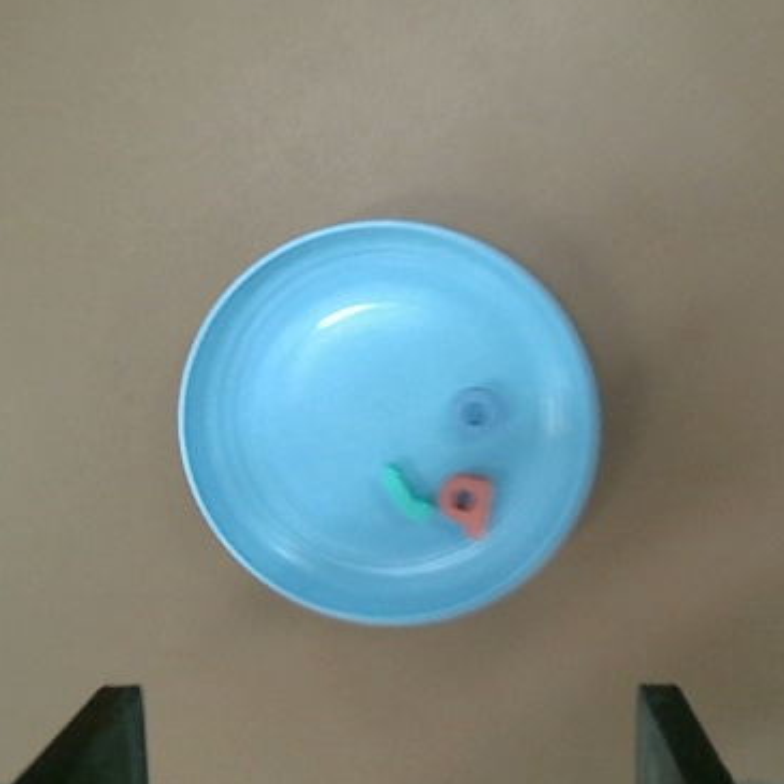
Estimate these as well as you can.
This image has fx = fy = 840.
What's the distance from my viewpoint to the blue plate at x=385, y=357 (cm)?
40.0
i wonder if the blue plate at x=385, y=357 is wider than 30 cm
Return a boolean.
False
